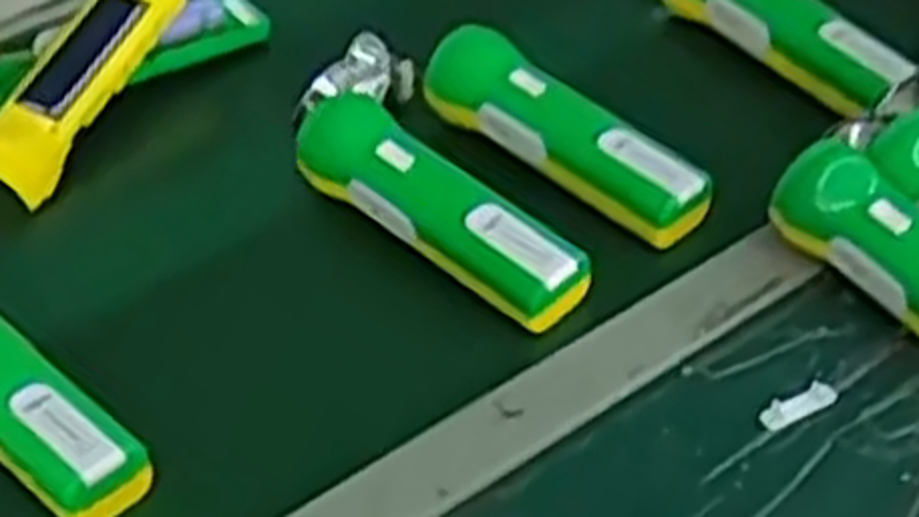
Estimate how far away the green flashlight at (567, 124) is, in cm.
70.8
